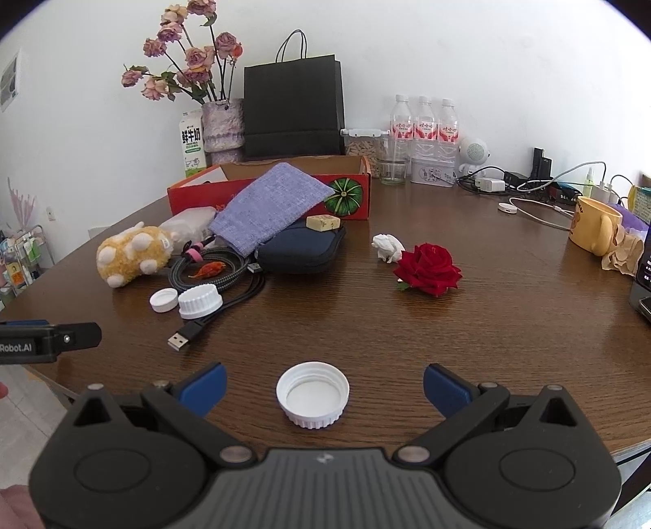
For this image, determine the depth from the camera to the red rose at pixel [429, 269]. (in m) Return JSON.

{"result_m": 0.264}

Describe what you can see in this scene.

A dark brown wooden table stands against a white wall, with a black gripper reaching in from the bottom. On it are a red box with a folded cloth, a dark case, black cables, a yellow and white plush toy, a red rose and some white caps. Behind them are a vase of pink flowers, a black paper bag and water bottles, with a yellow mug and more cables to the right.

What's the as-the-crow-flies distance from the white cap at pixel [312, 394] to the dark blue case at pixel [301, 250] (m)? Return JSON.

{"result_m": 0.142}

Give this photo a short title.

Gripper at a cluttered wooden table

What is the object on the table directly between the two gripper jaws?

A white plastic cap

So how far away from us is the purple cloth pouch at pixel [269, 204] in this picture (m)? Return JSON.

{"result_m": 0.355}

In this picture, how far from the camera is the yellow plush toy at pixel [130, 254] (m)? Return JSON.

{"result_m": 0.291}

